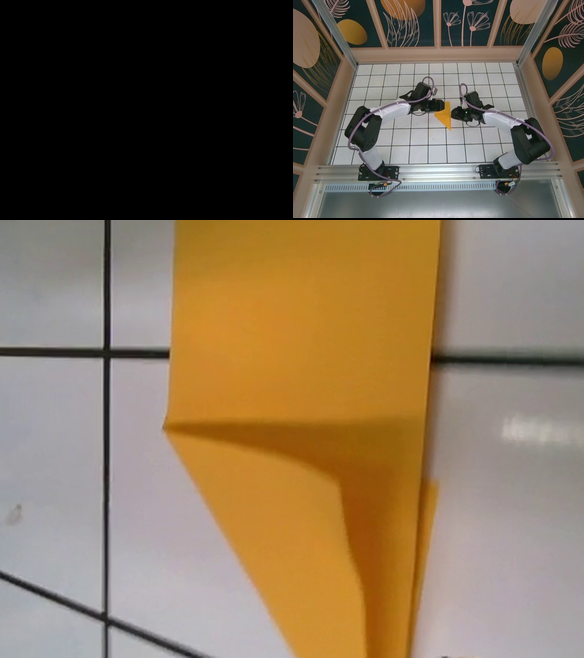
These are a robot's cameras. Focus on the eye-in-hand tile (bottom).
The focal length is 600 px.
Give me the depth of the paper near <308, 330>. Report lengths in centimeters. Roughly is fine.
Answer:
17 centimeters from the camera.
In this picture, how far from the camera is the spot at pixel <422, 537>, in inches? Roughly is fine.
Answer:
The camera is 6 inches from the spot at pixel <422, 537>.
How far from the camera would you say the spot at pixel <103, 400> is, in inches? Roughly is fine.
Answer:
Close to 9 inches.
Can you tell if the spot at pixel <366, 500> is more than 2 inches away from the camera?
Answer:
Yep.
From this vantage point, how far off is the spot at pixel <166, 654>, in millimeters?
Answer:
It's 209 millimeters away.
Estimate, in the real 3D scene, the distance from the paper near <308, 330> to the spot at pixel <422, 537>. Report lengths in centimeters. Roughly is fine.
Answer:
About 6 centimeters, straight-line.
